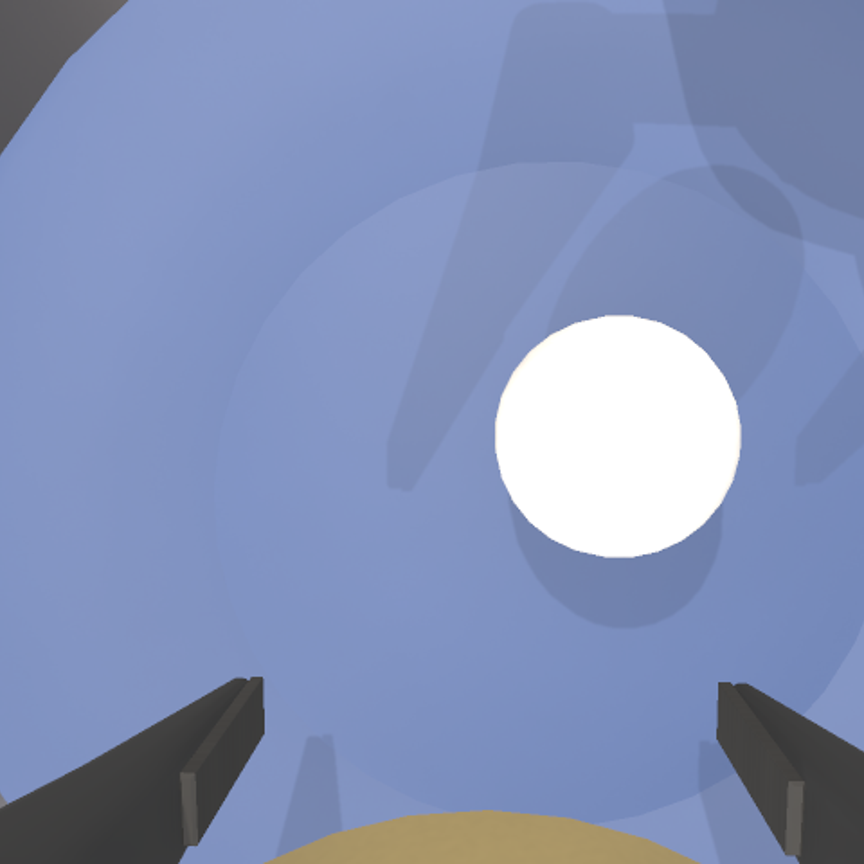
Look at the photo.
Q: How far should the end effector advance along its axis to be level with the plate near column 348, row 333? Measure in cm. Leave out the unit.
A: 3.7
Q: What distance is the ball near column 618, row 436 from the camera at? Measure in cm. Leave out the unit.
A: 12.2
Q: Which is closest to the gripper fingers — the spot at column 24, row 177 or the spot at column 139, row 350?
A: spot at column 139, row 350
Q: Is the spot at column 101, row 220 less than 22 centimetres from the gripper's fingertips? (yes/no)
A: yes
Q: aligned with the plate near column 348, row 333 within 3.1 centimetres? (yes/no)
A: no
